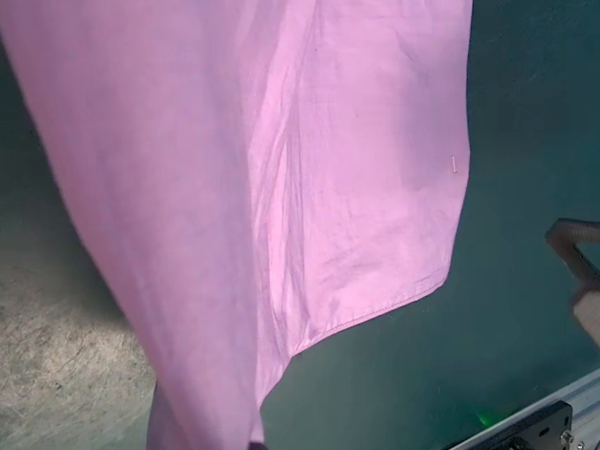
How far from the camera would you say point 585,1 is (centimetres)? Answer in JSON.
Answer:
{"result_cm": 42.2}
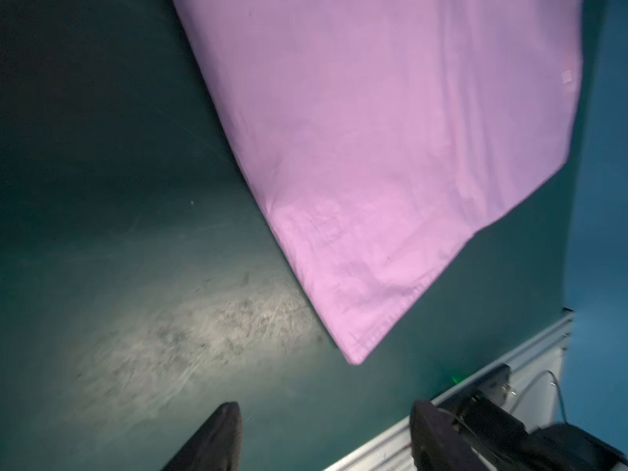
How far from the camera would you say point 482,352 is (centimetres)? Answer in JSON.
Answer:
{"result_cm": 37.0}
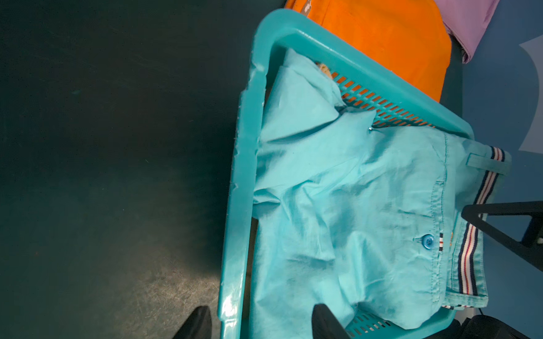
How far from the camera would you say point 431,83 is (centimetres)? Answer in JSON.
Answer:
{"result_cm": 44.0}
